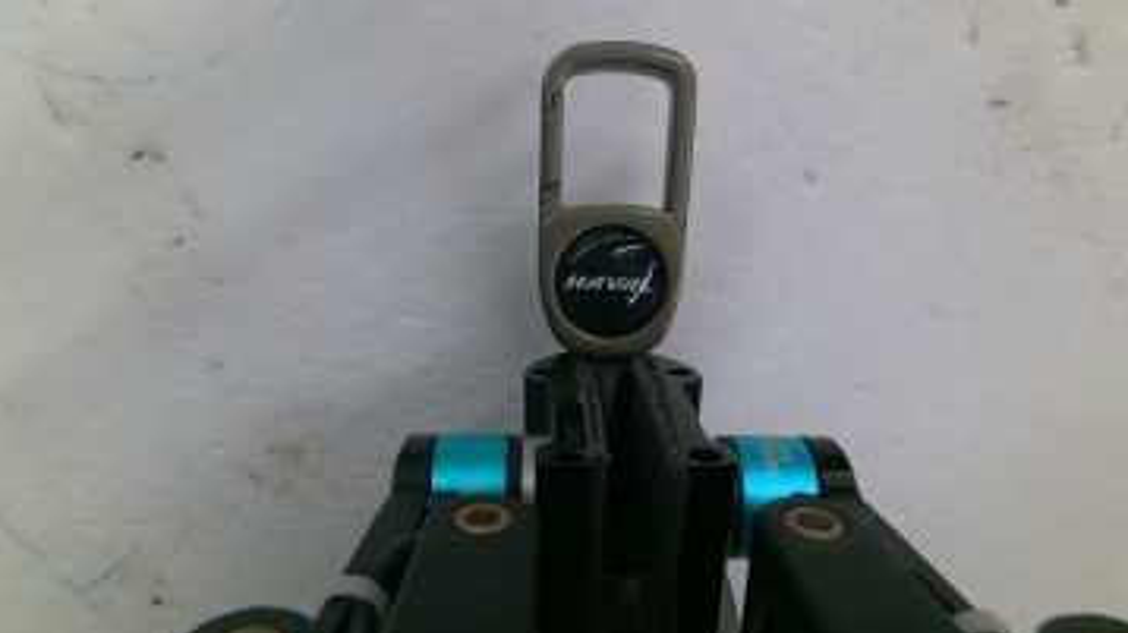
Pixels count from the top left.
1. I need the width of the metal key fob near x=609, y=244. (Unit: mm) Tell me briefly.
The width across the metal key fob near x=609, y=244 works out to 18mm.
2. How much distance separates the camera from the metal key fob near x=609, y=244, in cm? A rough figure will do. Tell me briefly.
The z-distance from the camera to the metal key fob near x=609, y=244 is 8cm.
